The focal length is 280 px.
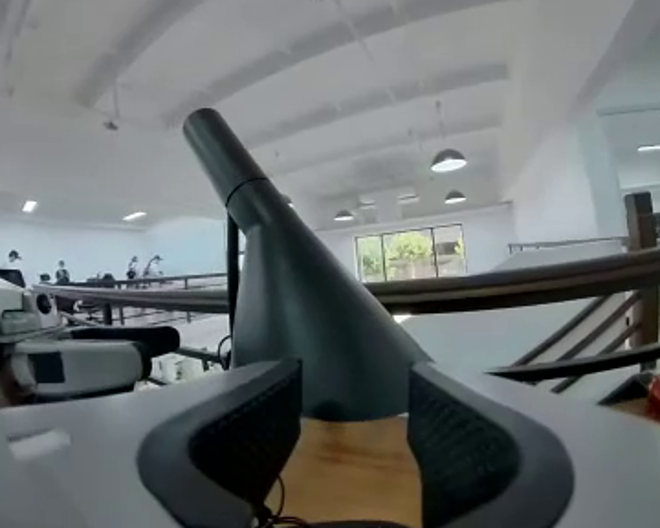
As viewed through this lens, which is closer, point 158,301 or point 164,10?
point 158,301

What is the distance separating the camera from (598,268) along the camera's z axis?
1.560 ft

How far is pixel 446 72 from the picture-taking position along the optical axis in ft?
15.562

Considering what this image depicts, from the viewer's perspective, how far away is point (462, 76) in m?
4.830

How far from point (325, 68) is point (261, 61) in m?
1.251

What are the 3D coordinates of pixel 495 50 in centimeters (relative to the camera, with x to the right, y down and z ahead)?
(332.3, -423.0, 400.8)

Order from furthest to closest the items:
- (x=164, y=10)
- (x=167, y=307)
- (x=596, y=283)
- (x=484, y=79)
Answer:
(x=484, y=79)
(x=164, y=10)
(x=167, y=307)
(x=596, y=283)

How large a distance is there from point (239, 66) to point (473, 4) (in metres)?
4.333

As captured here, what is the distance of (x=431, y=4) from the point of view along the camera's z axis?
126.42 inches

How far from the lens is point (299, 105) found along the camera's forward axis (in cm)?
559.3

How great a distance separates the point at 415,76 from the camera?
4886 millimetres

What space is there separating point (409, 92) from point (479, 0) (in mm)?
2506

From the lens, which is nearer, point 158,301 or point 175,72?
point 158,301

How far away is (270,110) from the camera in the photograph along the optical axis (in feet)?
18.565

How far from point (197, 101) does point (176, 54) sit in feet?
4.452

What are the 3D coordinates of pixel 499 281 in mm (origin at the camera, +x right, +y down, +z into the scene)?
(391, 48, 578)

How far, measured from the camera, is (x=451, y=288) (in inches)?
24.69

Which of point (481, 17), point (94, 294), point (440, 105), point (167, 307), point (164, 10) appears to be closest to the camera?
point (167, 307)

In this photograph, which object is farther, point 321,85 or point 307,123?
point 307,123

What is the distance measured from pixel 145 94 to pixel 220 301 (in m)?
5.710

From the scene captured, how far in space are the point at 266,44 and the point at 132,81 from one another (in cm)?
259.7

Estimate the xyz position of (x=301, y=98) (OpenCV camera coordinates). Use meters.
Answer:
(-0.664, -3.588, 5.369)

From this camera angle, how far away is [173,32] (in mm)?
3101
